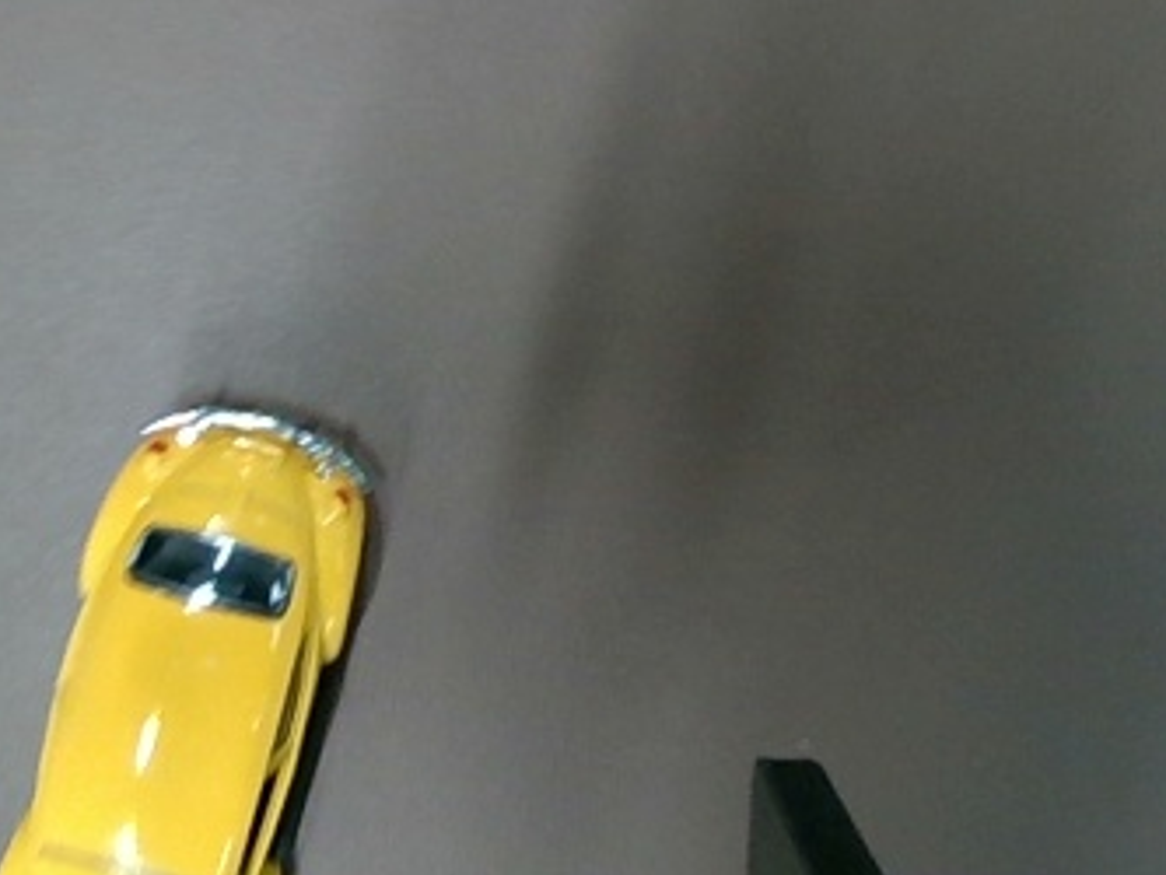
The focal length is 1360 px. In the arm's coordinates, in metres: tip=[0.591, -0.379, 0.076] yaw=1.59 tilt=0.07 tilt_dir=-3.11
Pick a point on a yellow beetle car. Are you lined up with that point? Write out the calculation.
Yellow beetle car: pixel (173, 733)
Going straight down, the gripper lands at: (386, 610)
Offset right in the image ≈ -0.031 m
Offset up in the image ≈ -0.008 m
Image right, in the arm's axes = (cos(yaw), sin(yaw)) = (cos(1.59), sin(1.59)) = (-0.019, 1.000)
Image up, in the arm's axes = (-sin(yaw), cos(yaw)) = (-1.000, -0.019)
Move = offset right · image right + offset up · image up = -0.031 · (-0.019, 1.000) + (-0.008) · (-1.000, -0.019) = (0.009, -0.031) m
New position = tip + move = (0.591, -0.379) + (0.009, -0.031) = (0.600, -0.410) m
Length of the move = √(0.009² + (-0.031)²) = 0.032 m
Lined up (within 0.02 m)? 0.032 ≥ 0.02, so no
